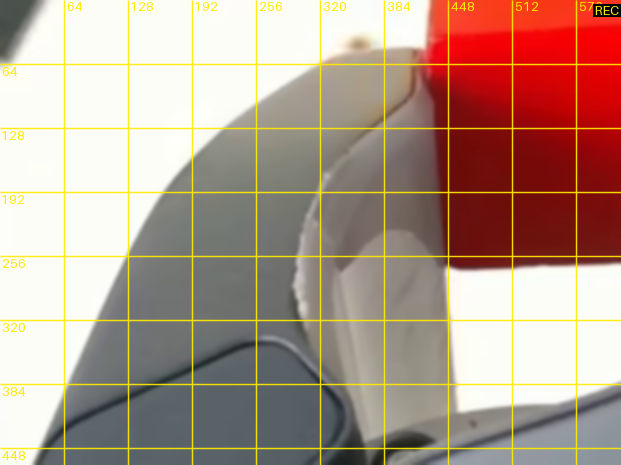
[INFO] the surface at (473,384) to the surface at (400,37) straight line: 130 millimeters
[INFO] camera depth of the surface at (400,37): 239 millimeters
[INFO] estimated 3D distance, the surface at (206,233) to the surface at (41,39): 196 millimeters
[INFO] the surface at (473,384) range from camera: 306 millimeters
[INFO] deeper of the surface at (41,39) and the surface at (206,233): the surface at (41,39)
